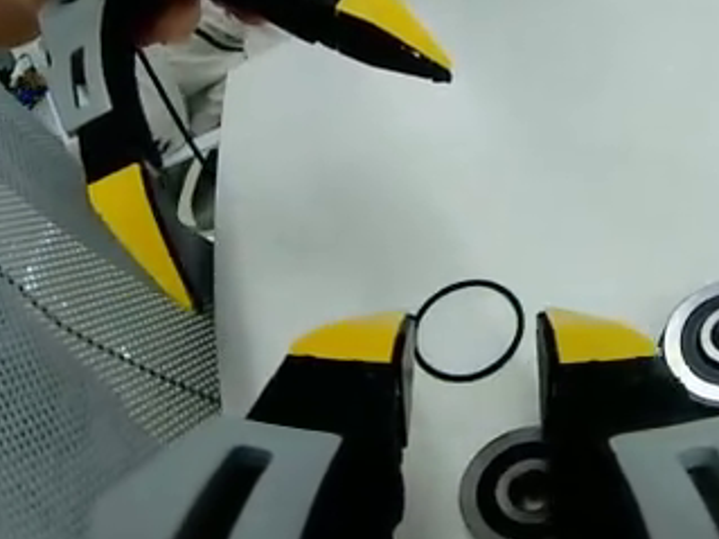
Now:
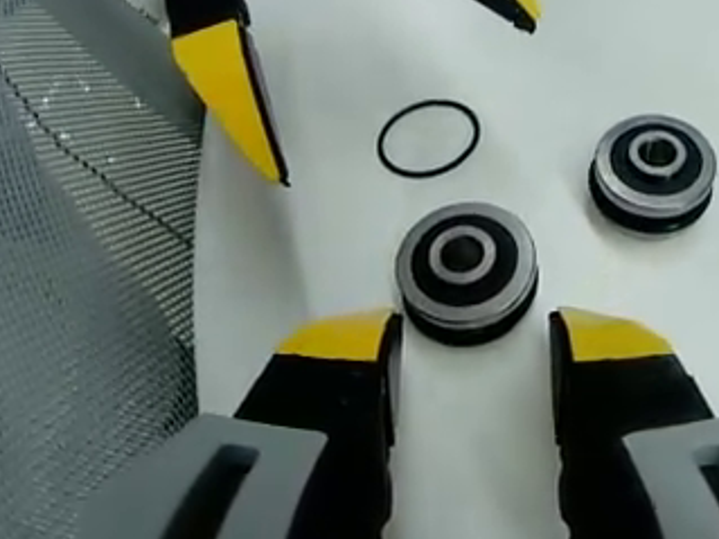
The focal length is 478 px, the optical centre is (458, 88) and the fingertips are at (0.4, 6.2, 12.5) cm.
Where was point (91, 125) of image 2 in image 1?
[85, 298]
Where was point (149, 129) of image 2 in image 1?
[141, 296]
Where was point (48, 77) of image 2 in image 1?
[33, 258]
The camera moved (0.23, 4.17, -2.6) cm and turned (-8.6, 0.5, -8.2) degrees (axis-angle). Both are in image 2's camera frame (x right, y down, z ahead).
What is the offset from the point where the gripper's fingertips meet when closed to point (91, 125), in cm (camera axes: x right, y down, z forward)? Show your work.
Same point in image 1: (85, 298)
Lens distortion: too large to triangulate
Depth by eye ≈ 19.5 cm
Right of the camera ≈ -19.2 cm
Down from the camera ≈ 1.9 cm
From the fingertips = (right, down, depth) - fingertips = (-19.2, 1.9, 19.5) - (0.4, 6.2, 12.5) = (-19.6, -4.3, 7.0) cm
Would the fingertips close on that exact spot? no
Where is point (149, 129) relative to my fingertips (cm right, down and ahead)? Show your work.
Same point in image 1: (141, 296)
Lens distortion: too large to triangulate
Depth by eye ≈ 23.0 cm
Right of the camera ≈ -17.5 cm
Down from the camera ≈ 2.3 cm
From the fingertips = (right, down, depth) - fingertips = (-17.5, 2.3, 23.0) - (0.4, 6.2, 12.5) = (-17.9, -3.9, 10.5) cm
Would the fingertips close on that exact spot? no
